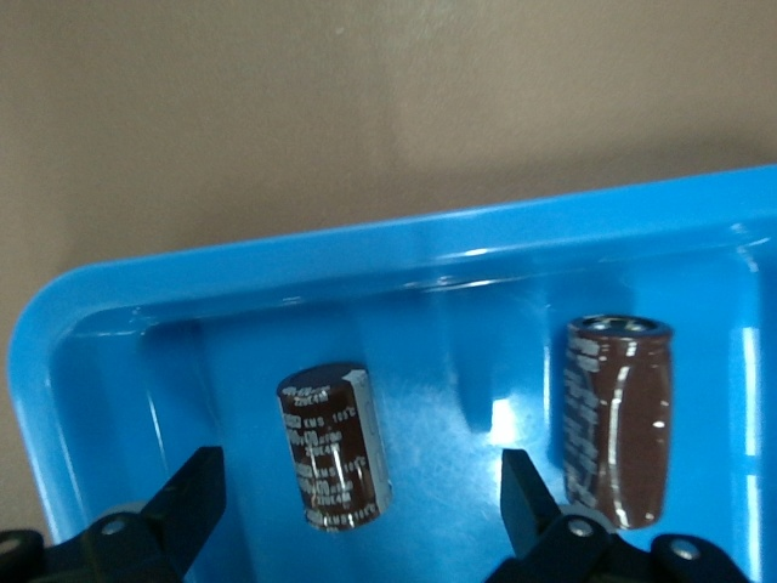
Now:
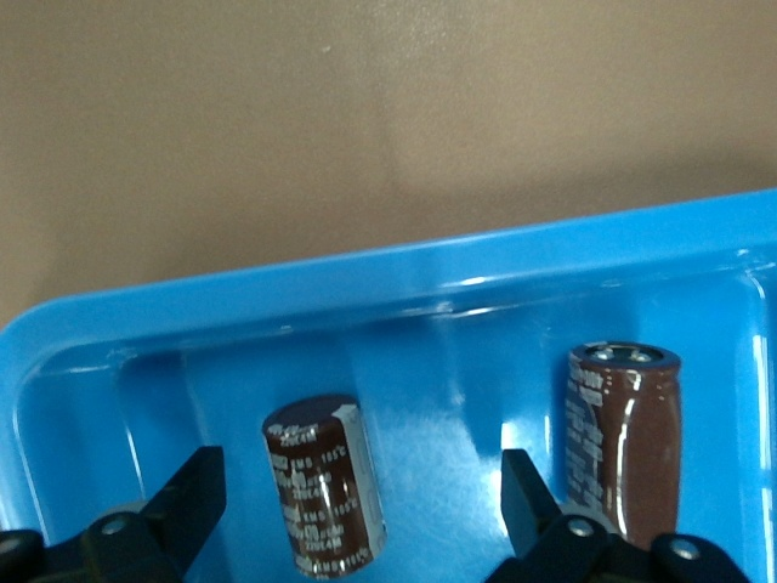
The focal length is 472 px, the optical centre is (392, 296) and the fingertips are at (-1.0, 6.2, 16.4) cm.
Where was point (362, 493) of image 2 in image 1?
[370, 452]
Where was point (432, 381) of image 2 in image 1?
[437, 350]
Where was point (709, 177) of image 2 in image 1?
[708, 156]
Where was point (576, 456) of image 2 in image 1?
[572, 421]
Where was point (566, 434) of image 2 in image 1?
[564, 401]
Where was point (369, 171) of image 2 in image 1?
[379, 149]
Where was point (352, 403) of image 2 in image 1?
[361, 369]
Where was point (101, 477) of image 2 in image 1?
[125, 439]
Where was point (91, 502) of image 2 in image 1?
[117, 462]
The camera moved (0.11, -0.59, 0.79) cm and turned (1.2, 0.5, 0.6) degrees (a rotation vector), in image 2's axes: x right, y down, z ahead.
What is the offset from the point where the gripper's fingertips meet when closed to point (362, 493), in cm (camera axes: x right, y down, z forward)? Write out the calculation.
Match in image 1: (370, 452)
Lens distortion: small
With the camera's turn undone = (370, 452) rotated by (-1.2, -0.5, -0.6) degrees = (367, 463)
Parallax in y = 463 - 493 = -30 px
Pixels from centre = 463 - 296 = 167 px
Depth = (focal length * move down - pixels from centre * move ahead) / parallax = (472 * (-0.59) - 167 * 0.79) / (-30) = (-278.48 - 131.93) / (-30) = -410.41 / (-30) = 13.7 cm
Right of the camera = (x - centre x) * depth / focal length = (362 - 392) * 13.7 / 472 = -0.9 cm
Down from the camera = (y - centre y) * depth / focal length = (493 - 296) * 13.7 / 472 = 5.7 cm
From the fingertips = (right, down, depth) - fingertips = (-0.9, 5.7, 13.7) - (-1.0, 6.2, 16.4) = (0.1, -0.5, -2.7) cm
Between the fingers? maybe
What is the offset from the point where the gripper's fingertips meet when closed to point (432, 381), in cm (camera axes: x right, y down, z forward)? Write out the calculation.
Match in image 1: (437, 350)
Lens distortion: small
With the camera's turn undone = (437, 350) rotated by (-1.2, -0.5, -0.6) degrees = (434, 360)
Parallax in y = 360 - 381 = -21 px
Pixels from centre = 360 - 296 = 64 px
Depth = (focal length * move down - pixels from centre * move ahead) / parallax = (472 * (-0.59) - 64 * 0.79) / (-21) = (-278.48 - 50.56) / (-21) = -329.04 / (-21) = 15.7 cm
Right of the camera = (x - centre x) * depth / focal length = (432 - 392) * 15.7 / 472 = 1.3 cm
Down from the camera = (y - centre y) * depth / focal length = (381 - 296) * 15.7 / 472 = 2.8 cm
From the fingertips = (right, down, depth) - fingertips = (1.3, 2.8, 15.7) - (-1.0, 6.2, 16.4) = (2.3, -3.4, -0.7) cm
Between the fingers? no
